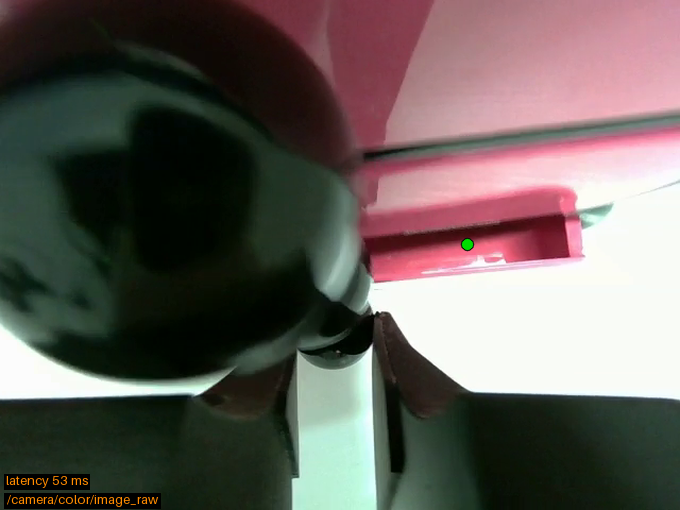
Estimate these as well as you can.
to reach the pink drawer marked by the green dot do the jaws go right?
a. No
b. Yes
b.
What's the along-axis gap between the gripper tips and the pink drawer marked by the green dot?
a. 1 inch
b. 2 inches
a.
